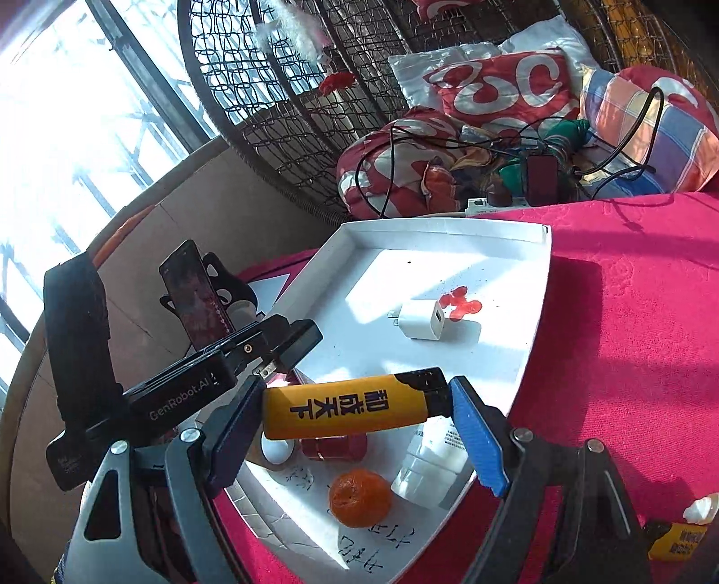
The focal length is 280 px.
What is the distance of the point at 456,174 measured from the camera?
0.355 m

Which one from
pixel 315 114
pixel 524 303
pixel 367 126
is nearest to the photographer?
pixel 524 303

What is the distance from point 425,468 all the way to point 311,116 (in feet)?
2.102

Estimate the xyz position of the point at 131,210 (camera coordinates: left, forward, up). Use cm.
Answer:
(43.1, 37.8, 17.7)

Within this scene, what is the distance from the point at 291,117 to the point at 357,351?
0.504 m

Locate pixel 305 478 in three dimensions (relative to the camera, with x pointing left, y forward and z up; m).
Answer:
(0.041, 0.188, -0.140)

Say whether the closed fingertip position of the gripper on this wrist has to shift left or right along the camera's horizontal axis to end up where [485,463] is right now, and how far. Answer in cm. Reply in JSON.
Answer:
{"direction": "right", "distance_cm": 3.9}

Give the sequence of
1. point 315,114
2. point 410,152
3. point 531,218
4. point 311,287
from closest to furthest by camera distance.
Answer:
point 531,218
point 311,287
point 410,152
point 315,114

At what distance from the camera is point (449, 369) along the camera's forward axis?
0.194m

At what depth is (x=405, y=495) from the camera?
123 mm

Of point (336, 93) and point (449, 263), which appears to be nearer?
point (449, 263)

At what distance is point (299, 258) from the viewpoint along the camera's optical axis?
1.407 ft

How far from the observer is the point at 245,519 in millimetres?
145

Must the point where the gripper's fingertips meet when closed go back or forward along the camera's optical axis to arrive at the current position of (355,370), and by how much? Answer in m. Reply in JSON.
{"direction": "forward", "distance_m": 0.108}

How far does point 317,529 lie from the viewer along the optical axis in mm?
153

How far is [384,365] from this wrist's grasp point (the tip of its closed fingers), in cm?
10.1

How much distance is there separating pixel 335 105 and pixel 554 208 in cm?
54.1

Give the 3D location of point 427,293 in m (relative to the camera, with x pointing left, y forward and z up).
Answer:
(-0.066, 0.253, 0.010)

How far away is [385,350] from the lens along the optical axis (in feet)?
0.774

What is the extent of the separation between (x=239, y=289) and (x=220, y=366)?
0.258m

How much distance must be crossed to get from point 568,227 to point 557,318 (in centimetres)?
11.3

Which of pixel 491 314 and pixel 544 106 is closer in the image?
pixel 491 314

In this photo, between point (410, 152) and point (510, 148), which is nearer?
point (410, 152)

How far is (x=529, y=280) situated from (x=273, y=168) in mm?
393

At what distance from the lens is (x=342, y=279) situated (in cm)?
33.7

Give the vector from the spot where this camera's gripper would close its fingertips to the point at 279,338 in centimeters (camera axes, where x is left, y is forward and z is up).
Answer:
(5.3, 5.0, 1.3)

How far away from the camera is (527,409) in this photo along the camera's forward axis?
0.146m
